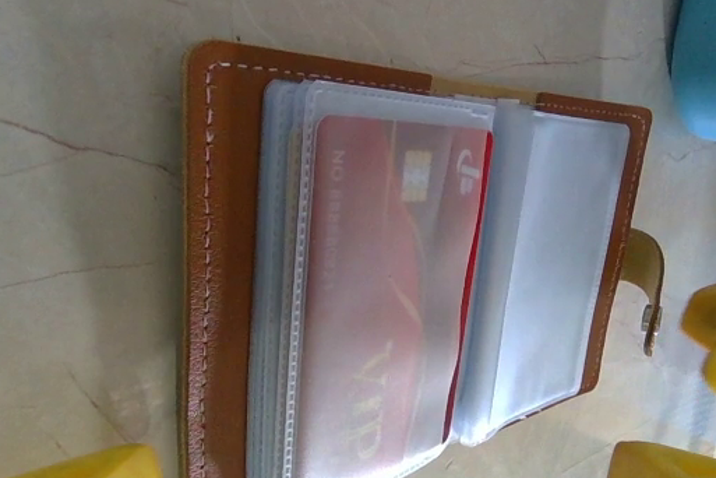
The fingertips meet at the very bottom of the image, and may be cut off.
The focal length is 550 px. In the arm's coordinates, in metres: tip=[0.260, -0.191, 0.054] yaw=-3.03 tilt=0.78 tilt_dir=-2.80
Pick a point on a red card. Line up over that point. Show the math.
Red card: at (387, 308)
Spot straight below the gripper: (296, 416)
Offset right in the image ≈ 0.025 m
Offset up in the image ≈ 0.017 m
Image right, in the arm's axes = (cos(yaw), sin(yaw)) = (cos(-3.03), sin(-3.03)) = (-0.994, -0.111)
Image up, in the arm's axes = (-sin(yaw), cos(yaw)) = (0.111, -0.994)
Move = offset right × image right + offset up × image up = 0.025 × (-0.994, -0.111) + 0.017 × (0.111, -0.994) = (-0.023, -0.020) m
Goal = tip + move = (0.260, -0.191) + (-0.023, -0.020) = (0.237, -0.211) m
Length of the move = √((-0.023)² + (-0.020)²) = 0.030 m
Lined up before moving (within 0.02 m)? 0.030 ≥ 0.02, so no
